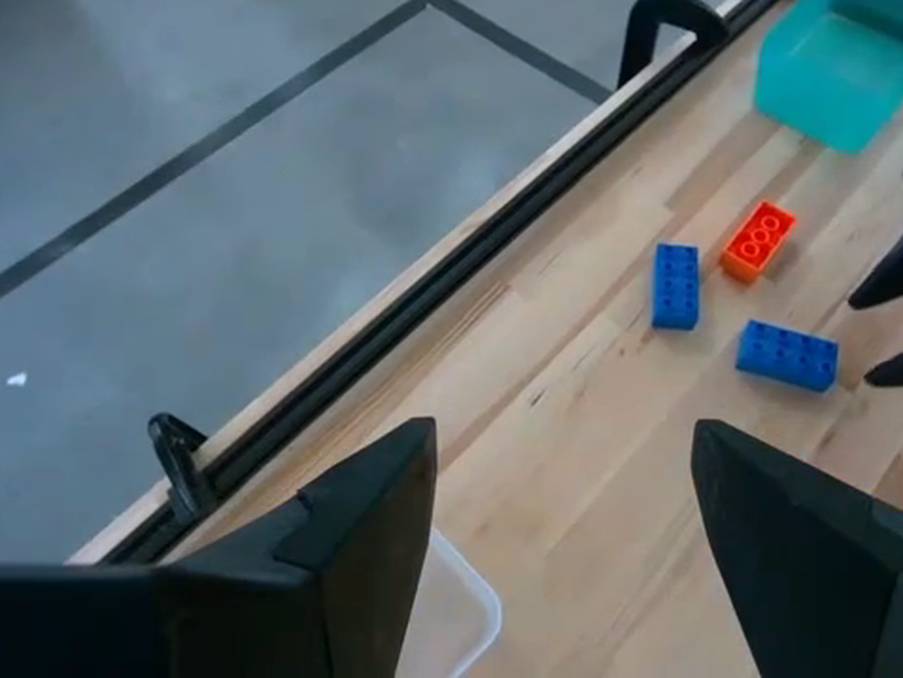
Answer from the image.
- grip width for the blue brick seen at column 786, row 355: 3.5 cm
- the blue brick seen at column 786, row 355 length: 6.5 cm
